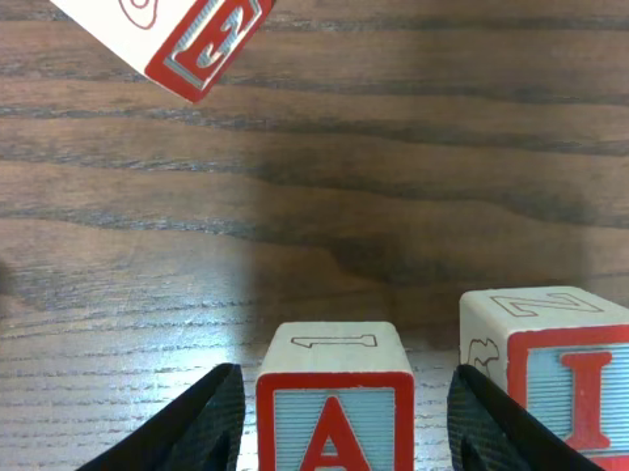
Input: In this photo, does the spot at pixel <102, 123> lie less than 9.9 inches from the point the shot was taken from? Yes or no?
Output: yes
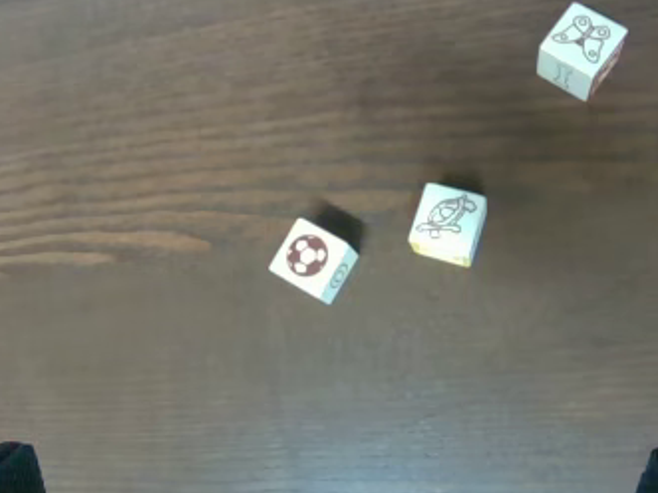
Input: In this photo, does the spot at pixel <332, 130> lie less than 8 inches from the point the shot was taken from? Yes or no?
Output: no
